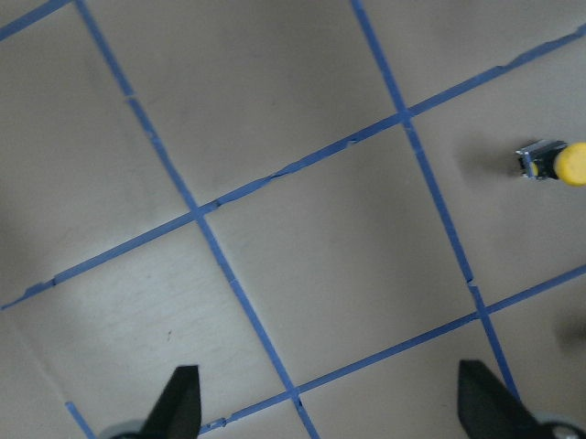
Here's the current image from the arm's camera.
the yellow button at (570,160) relative to gripper ... right 0.23 m, up 0.09 m, forward 0.23 m
